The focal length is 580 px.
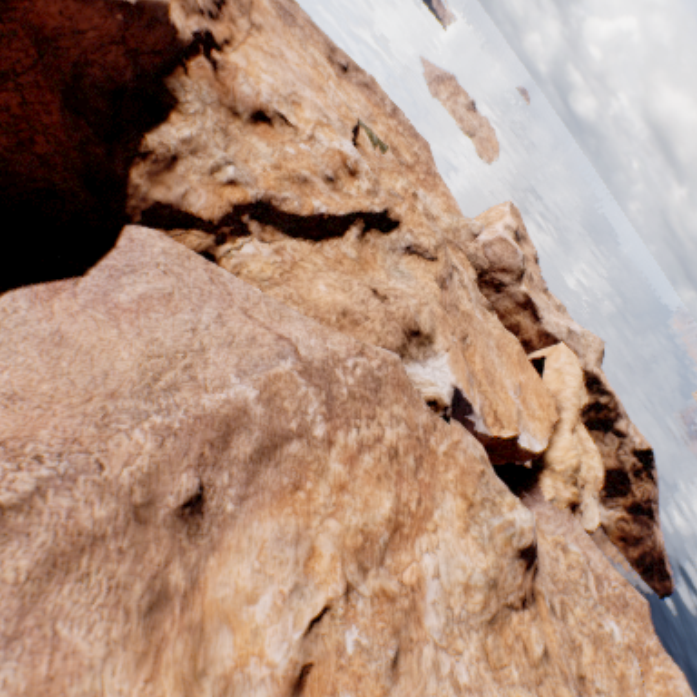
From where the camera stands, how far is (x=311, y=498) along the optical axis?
22.1m

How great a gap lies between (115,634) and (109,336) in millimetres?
9457

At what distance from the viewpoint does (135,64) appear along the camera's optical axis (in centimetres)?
2527

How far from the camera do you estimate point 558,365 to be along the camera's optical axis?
2369 inches

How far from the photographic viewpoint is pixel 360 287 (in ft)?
112

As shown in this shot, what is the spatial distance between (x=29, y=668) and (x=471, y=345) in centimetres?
3715

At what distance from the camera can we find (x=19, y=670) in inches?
531

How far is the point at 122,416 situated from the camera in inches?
725

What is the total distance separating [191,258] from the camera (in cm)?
2680

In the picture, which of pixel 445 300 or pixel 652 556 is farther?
pixel 652 556

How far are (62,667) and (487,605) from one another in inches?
773

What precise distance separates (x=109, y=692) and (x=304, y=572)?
7482mm

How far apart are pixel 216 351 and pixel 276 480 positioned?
16.9 feet

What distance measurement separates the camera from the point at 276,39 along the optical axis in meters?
41.2

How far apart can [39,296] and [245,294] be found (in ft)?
28.0

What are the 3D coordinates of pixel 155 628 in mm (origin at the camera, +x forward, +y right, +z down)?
(16152, -4560, 6709)

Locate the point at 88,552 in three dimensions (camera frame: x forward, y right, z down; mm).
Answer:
(15497, -5970, 4644)

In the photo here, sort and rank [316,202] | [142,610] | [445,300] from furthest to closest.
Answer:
[445,300]
[316,202]
[142,610]

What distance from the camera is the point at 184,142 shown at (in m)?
28.6

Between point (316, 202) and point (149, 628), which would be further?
point (316, 202)

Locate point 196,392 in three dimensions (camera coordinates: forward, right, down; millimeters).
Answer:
(20184, -4770, 1278)

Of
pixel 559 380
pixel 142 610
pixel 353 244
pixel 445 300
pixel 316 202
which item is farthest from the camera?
pixel 559 380

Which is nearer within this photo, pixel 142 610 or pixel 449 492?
pixel 142 610
